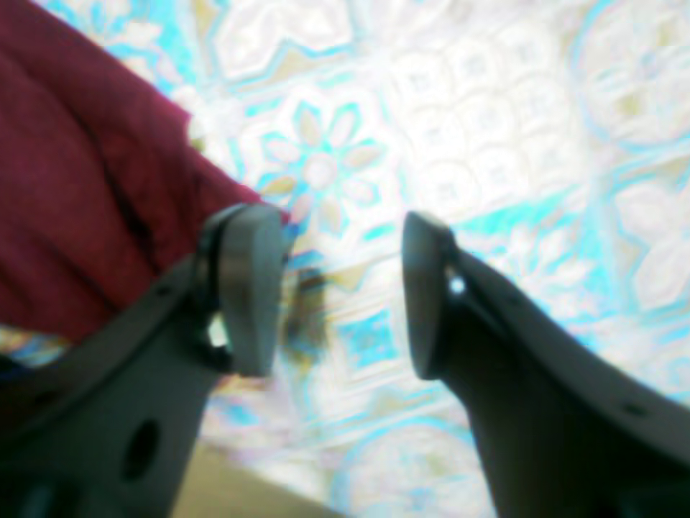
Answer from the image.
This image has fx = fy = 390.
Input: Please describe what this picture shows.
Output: The picture shows a gripper's two dark fingers above a pale surface with a blue and beige tile-like pattern, with a dark red cloth lying at the upper left.
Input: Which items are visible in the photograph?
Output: A dark red cloth, a surface with a tile-like pattern, and two dark gripper fingers are visible.
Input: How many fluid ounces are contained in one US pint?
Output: 16 fluid ounces
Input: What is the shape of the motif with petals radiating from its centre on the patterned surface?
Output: A flower shape
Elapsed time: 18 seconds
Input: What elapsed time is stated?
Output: 18 seconds
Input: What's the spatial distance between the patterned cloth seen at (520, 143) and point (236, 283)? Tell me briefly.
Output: Roughly 7 inches.
